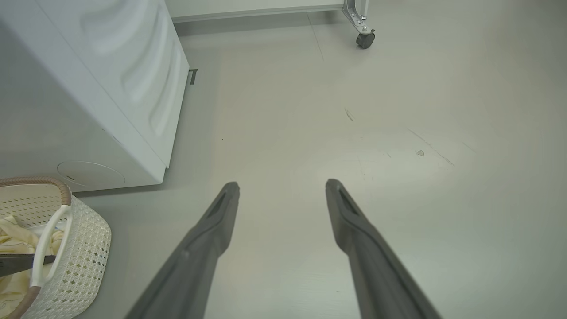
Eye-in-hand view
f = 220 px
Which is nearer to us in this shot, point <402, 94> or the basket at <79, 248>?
The basket at <79, 248>.

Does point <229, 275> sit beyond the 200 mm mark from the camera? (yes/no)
Yes.

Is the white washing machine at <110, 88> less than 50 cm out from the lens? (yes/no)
Yes.

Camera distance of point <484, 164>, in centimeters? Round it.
50 cm.

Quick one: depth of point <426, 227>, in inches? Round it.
17 in.

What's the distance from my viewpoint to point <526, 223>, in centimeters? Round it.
42 cm.

